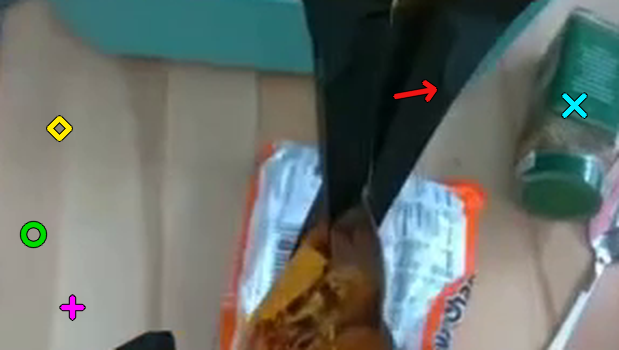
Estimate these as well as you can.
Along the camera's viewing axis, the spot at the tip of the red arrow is 144 mm out.
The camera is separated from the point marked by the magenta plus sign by 315 mm.
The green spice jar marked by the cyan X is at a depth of 344 mm.
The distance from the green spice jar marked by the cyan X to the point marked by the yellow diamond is 254 mm.
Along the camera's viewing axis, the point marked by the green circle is 329 mm out.
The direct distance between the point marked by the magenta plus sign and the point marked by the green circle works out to 40 mm.
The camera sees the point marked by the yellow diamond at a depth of 355 mm.
